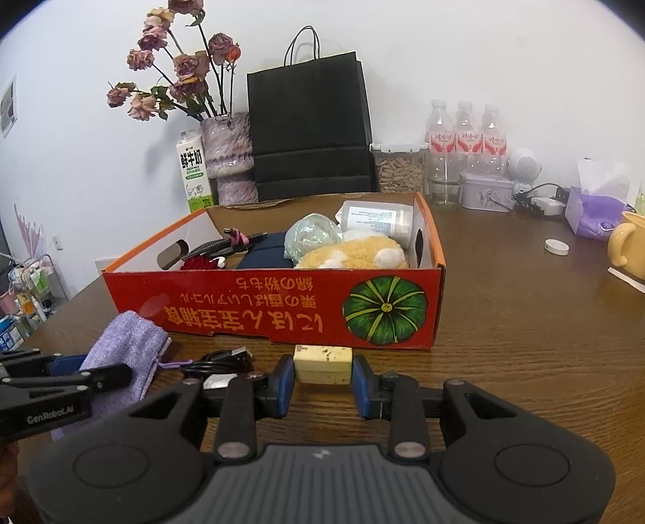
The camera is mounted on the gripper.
range the small cream block near column 323, row 365 to the red cardboard box near column 262, row 310 = 0.101 m
distance the point at column 523, row 199 to the pouch near column 125, row 347 = 0.710 m
the pouch near column 125, row 347 camera range = 0.204 m
the point at column 412, row 62 to the point at column 364, row 153 straight line = 0.273 m
